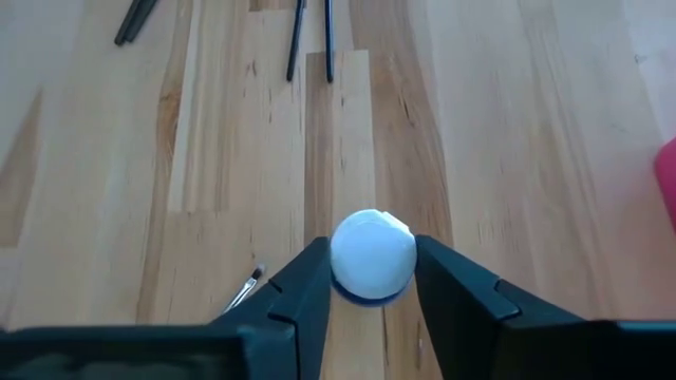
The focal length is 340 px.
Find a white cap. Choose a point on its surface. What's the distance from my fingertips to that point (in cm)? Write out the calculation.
Where the fingertips would meet: at (377, 247), depth: about 10.9 cm
White cap: at (374, 253), depth: about 10.1 cm
Ahead = object depth - fingertip depth = 10.1 - 10.9 = -0.8 cm
Right of the fingertips: about -0.2 cm
Down from the fingertips: about 0.0 cm
Straight-line distance = sqrt(ahead^2 + right^2 + down^2) = sqrt((-0.8)^2 + (-0.2)^2 + 0.0^2) = 0.8 cm
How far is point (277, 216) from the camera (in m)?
0.210
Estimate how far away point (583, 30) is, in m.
0.235
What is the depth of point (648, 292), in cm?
18.6
